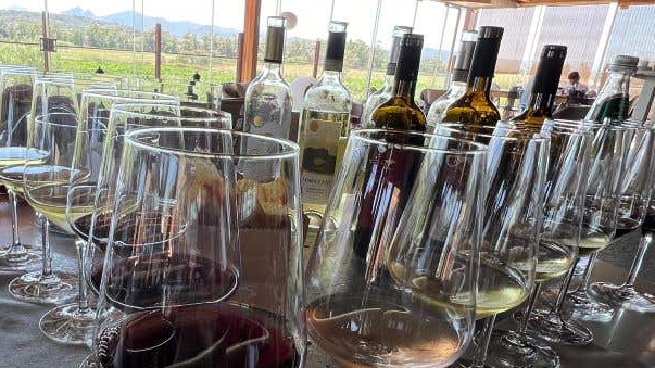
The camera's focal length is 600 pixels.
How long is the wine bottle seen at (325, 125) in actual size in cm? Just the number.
28.0
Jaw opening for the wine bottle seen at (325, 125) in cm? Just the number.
7.2
